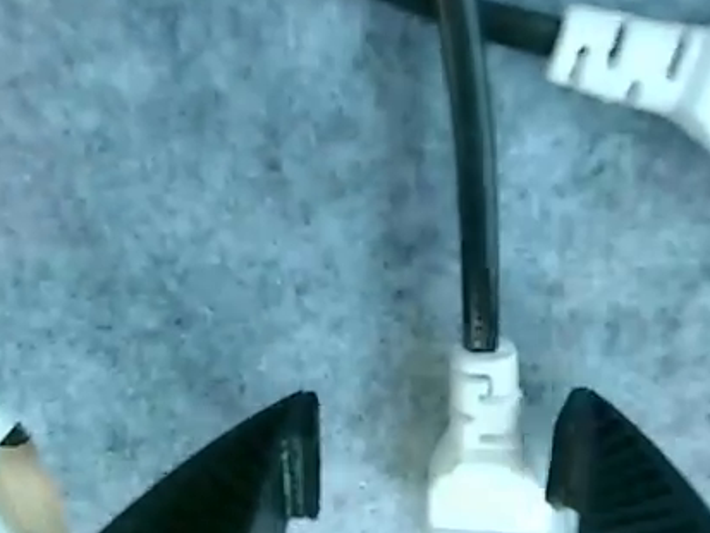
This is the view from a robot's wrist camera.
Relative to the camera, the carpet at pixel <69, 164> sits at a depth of 11.6 cm.
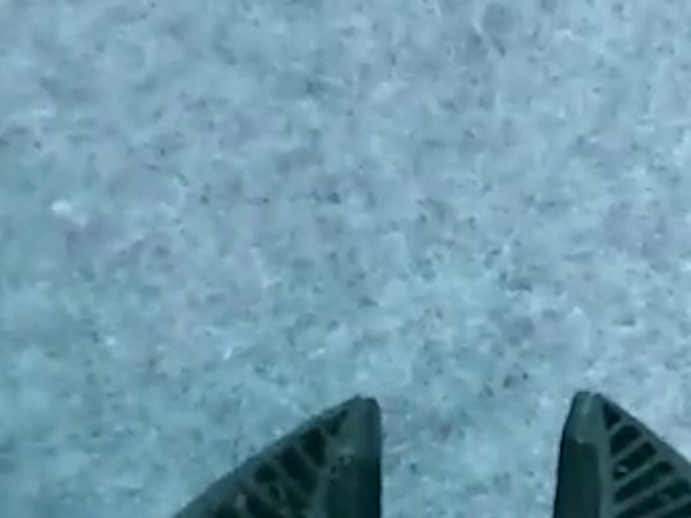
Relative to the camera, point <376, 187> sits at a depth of 14.0 cm.
